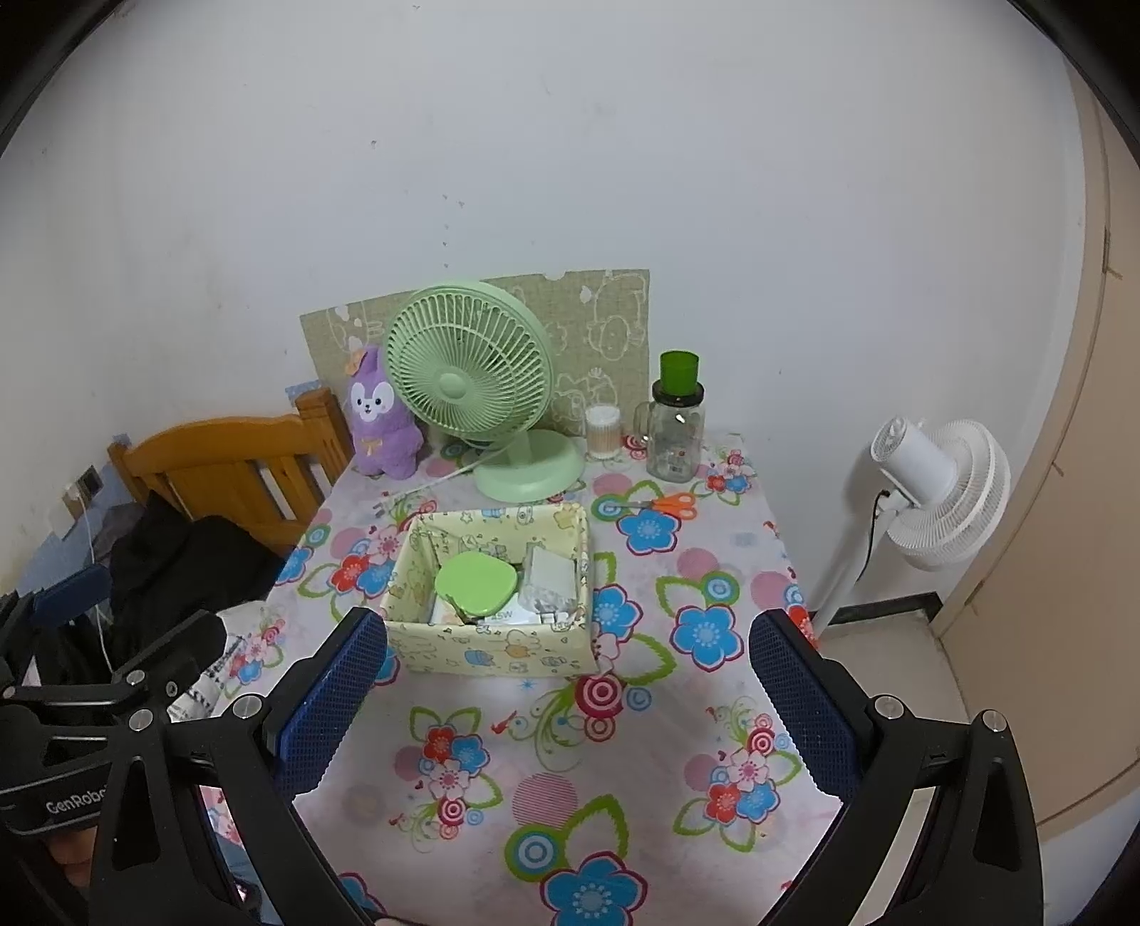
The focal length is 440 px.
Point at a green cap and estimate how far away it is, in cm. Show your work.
Location: (678, 365)
Endpoints: (679, 350), (679, 397)
Size in the image = 397 - 350 = 47 px
True size ≈ 6.3 cm
Distance = focal length × true size / size in the image = 440 × 6.3 / 47 = 59.0 cm
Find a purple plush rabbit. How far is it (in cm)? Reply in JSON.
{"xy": [385, 435], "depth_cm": 68.0}
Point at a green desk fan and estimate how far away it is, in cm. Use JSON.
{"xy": [469, 361], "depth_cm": 46.2}
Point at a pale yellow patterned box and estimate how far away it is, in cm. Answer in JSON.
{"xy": [540, 651], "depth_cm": 38.1}
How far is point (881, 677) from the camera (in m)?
1.013
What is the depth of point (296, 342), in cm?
67.9
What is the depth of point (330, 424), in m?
0.730
